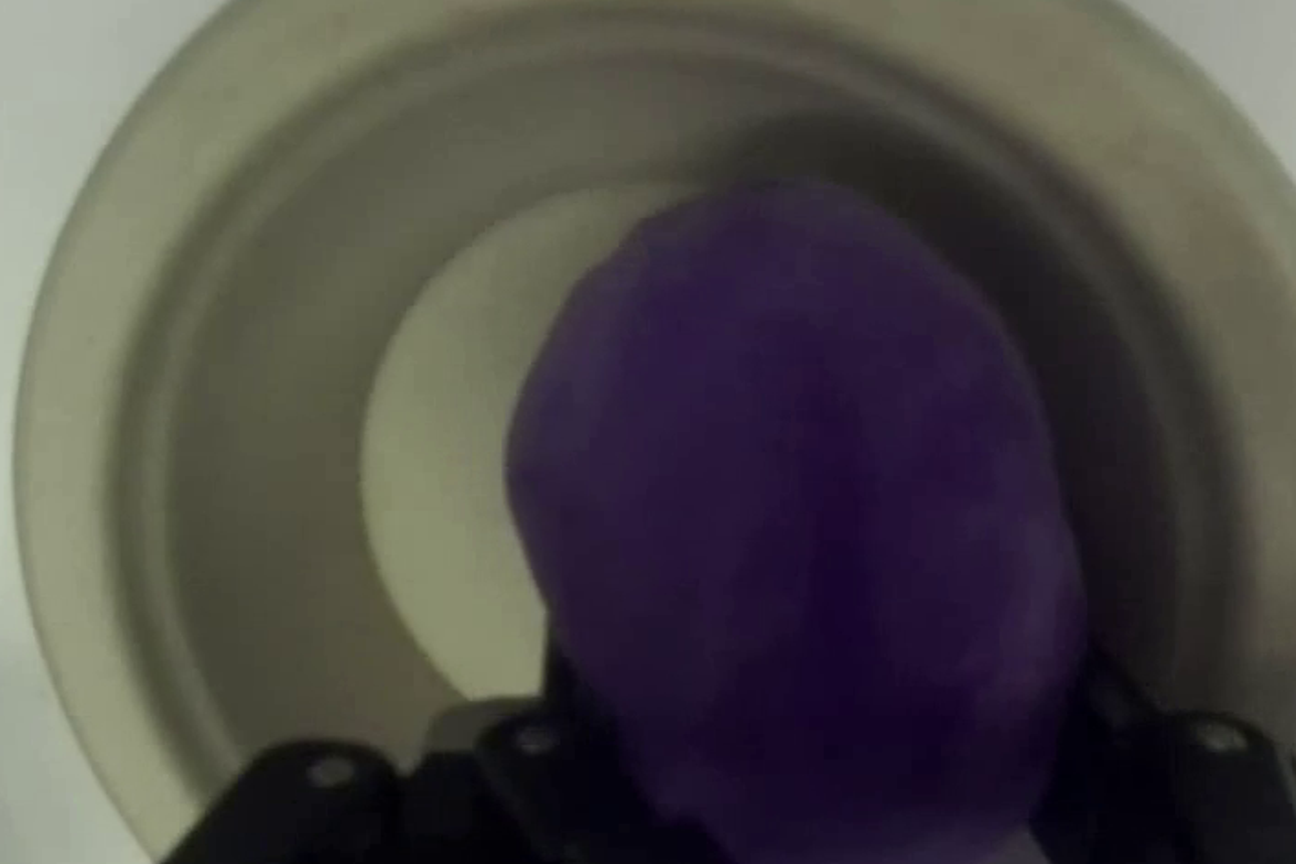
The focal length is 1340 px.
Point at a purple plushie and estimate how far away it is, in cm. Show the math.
Pixel: (778, 443)
Edges: (630, 234), (995, 846)
Span in the image = √((995 − 630)² + (846 − 234)²) = 713 px
Physical span ≈ 7.4 cm
Distance from the camera = focal length × physical span / span in the image = 1340 × 7.4 / 713 = 13.9 cm
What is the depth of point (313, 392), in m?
0.176
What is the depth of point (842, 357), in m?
0.132
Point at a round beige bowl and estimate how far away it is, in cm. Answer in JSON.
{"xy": [592, 41], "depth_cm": 13.8}
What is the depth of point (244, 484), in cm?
17.6
